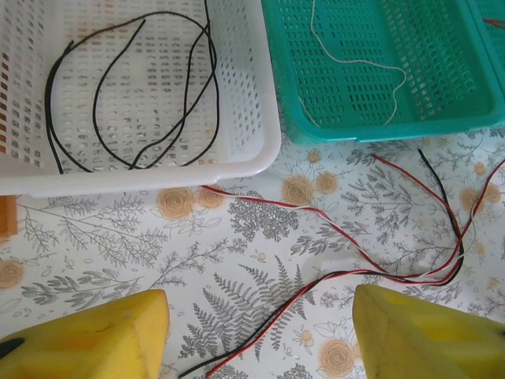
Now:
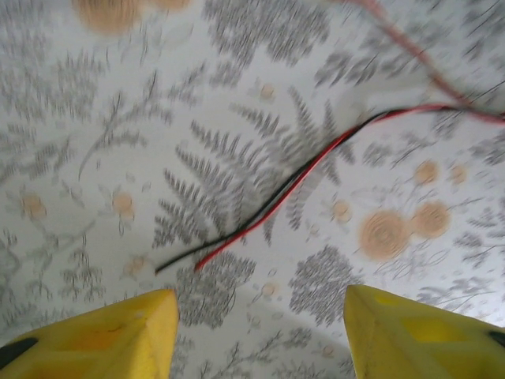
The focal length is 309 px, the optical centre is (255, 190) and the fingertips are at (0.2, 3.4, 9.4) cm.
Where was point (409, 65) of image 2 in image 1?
[346, 245]
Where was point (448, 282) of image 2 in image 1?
out of view
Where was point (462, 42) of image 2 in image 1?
[376, 232]
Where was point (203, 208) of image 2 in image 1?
[216, 331]
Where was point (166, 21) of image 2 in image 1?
[206, 214]
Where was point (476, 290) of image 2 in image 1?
out of view
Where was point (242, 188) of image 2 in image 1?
[242, 318]
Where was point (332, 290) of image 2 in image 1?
out of view
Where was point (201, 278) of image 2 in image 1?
out of view
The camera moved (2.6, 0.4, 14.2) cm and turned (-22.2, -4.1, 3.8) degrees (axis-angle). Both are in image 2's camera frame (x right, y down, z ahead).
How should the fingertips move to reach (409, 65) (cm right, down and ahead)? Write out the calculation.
In image 1: (346, 245)
Lens distortion: small
Corrected for the turn = (346, 245) rotated by (22.2, 4.1, -3.8) degrees = (371, 116)
Shift in y = 116 - 65 = 51 px
Pixels from centre = 116 - 190 = -74 px
Depth = (focal length * move down - pixels from centre * move ahead) / shift = (309 * 0.4 - (-74) * 14.2) / 51 = (123.6 - (-1050.8)) / 51 = 1174.4 / 51 = 23.0 cm
Right of the camera: about 11.7 cm
Down from the camera: about -9.3 cm
From the fingertips = (right, down, depth) - fingertips = (11.7, -9.3, 23.0) - (0.2, 3.4, 9.4) = (11.5, -12.7, 13.6) cm
Is that point where the fingertips would close? no
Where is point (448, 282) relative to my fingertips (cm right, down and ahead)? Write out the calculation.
In image 1: out of view, so can't triangulate
Estimated depth: about 24.8 cm
Right of the camera: about 15.8 cm
Down from the camera: about 7.5 cm
From the fingertips = (right, down, depth) - fingertips = (15.8, 7.5, 24.8) - (0.2, 3.4, 9.4) = (15.6, 4.1, 15.4) cm
Is that point where the fingertips would close? no
